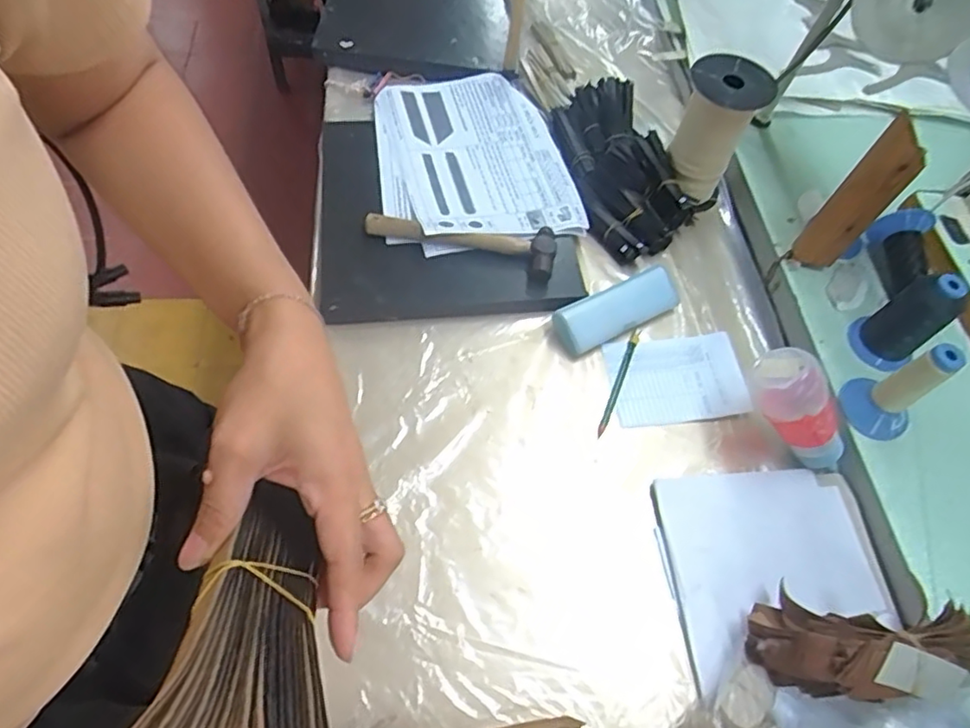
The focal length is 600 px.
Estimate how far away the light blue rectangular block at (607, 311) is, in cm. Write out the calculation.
Edge pixels: (556, 338), (671, 280)
Actual size: about 14.7 cm
Size in the image = sqrt((671 - 556)^2 + (338 - 280)^2) = 129 px
Distance = focal length * actual size / size in the image = 600 * 14.7 / 129 = 68.4 cm
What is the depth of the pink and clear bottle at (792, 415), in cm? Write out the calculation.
Edge pixels: (777, 348), (822, 469)
Actual size: about 12.6 cm
Size in the image = sqrt((822 - 777)^2 + (469 - 348)^2) = 129 px
Distance = focal length * actual size / size in the image = 600 * 12.6 / 129 = 58.6 cm
